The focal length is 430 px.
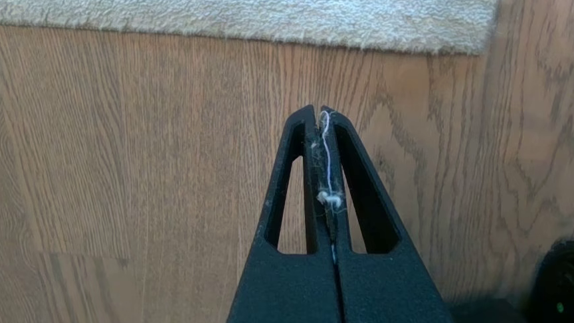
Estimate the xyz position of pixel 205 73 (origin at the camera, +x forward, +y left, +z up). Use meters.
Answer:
(0.430, 0.083, 0.089)

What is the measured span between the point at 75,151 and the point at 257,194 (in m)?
0.21

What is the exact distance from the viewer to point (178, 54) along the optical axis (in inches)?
16.59

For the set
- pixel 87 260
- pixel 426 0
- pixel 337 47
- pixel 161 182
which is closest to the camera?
pixel 426 0

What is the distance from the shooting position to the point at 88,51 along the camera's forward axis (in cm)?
42.2

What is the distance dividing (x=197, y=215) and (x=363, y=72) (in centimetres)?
25.0

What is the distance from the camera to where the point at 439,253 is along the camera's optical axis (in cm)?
52.2

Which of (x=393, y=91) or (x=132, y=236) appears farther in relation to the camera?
(x=132, y=236)

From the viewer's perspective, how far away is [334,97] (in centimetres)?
43.9

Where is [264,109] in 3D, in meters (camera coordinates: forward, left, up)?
(0.446, 0.024, 0.054)

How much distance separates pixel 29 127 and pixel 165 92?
0.16 m

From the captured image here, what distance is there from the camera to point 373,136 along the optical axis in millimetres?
457

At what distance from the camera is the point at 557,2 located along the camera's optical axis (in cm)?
39.3

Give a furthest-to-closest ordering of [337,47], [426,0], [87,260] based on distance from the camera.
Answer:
[87,260], [337,47], [426,0]

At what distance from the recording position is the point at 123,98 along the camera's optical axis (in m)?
0.44

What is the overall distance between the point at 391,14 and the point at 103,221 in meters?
0.40

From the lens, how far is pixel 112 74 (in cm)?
43.2

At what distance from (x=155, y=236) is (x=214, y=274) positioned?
0.09 m

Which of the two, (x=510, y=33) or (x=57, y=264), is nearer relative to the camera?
(x=510, y=33)

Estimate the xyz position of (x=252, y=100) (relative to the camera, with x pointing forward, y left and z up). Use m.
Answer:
(0.442, 0.036, 0.063)

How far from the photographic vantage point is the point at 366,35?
38.6 centimetres

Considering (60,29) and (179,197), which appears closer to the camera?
(60,29)

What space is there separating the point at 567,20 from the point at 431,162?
185mm
